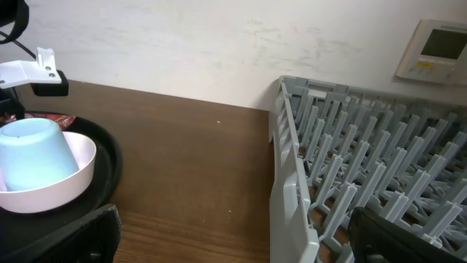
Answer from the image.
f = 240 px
Operator: Looking at a transparency of this image from the side where it reads correctly, is the cup at x=38, y=163 to the right or left?
Robot: Left
Operator: If the gripper closed right now aiming at the cup at x=38, y=163, on which side of the gripper, from the camera's view, would the cup at x=38, y=163 be left behind, left or right?
Robot: Left
